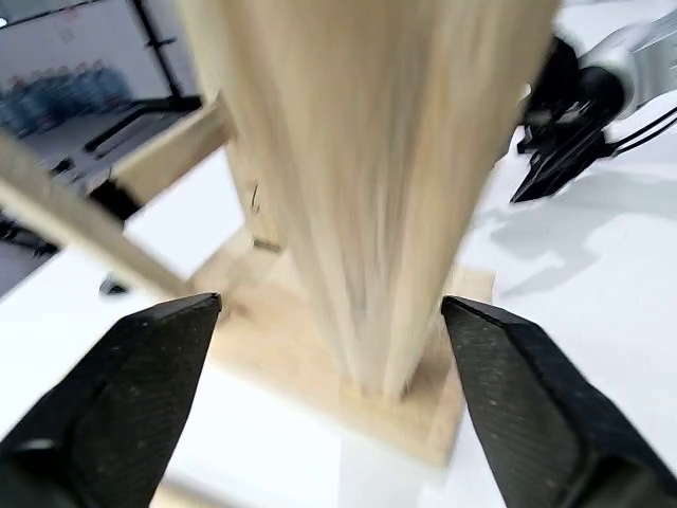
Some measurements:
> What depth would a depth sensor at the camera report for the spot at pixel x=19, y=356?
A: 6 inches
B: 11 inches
B
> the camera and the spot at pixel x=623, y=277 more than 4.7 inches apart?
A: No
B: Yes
B
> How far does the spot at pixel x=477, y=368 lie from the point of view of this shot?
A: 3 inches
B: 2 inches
A
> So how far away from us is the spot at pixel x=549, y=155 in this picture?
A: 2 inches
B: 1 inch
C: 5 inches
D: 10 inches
D
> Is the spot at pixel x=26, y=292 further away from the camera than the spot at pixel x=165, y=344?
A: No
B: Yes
B
